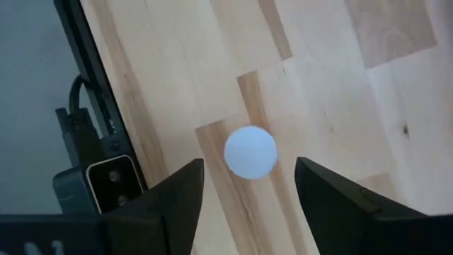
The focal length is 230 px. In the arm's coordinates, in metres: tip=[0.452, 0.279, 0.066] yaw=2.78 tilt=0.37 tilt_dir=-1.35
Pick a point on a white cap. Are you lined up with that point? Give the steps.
White cap: at (251, 151)
Where the gripper would land: (251, 165)
Offset right in the picture ~ 0.001 m
Offset up in the picture ~ 0.007 m
Picture right, in the arm's axes = (cos(yaw), sin(yaw)) = (cos(2.78), sin(2.78)) = (-0.935, 0.354)
Picture up, in the arm's axes = (-sin(yaw), cos(yaw)) = (-0.354, -0.935)
Move = offset right * picture right + offset up * picture up = 0.001 * (-0.935, 0.354) + 0.007 * (-0.354, -0.935) = (-0.003, -0.006) m
Target = tip + move = (0.452, 0.279) + (-0.003, -0.006) = (0.449, 0.273) m
Distance to move = sqrt((-0.003)**2 + (-0.006)**2) = 0.007 m
Lined up (within 0.02 m)? 0.007 < 0.02, so yes
